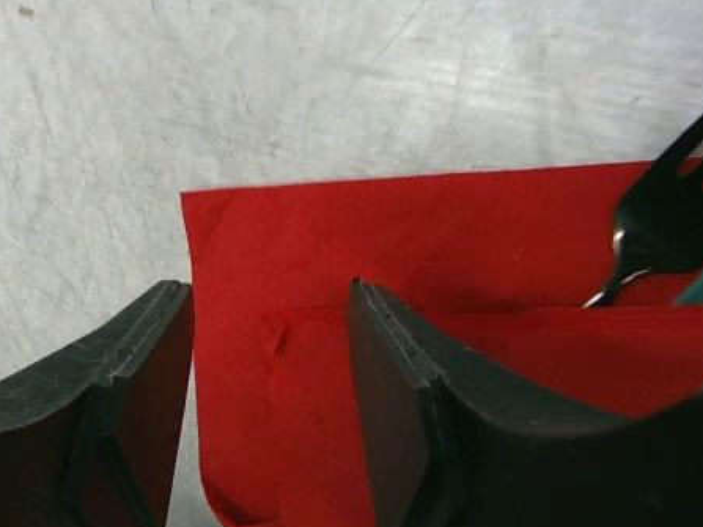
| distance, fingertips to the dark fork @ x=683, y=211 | 4 inches |
